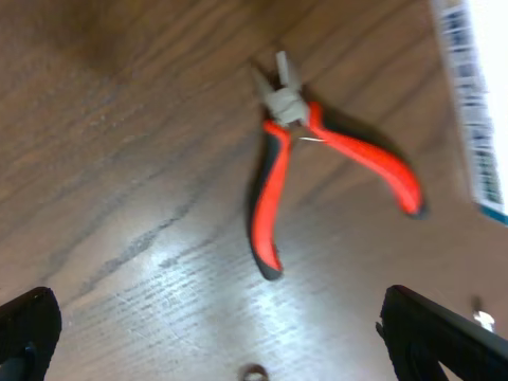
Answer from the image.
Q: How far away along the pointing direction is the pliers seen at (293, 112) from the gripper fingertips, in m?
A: 0.078
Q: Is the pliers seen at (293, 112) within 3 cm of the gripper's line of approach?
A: no
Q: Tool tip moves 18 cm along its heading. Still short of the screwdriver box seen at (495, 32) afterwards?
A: no
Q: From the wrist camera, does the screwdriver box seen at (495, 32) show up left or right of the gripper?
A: right
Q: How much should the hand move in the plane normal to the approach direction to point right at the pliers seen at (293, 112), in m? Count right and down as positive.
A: 0.034, -0.039
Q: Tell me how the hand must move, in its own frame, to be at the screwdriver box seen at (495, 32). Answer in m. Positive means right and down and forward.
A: 0.108, -0.072, 0.073
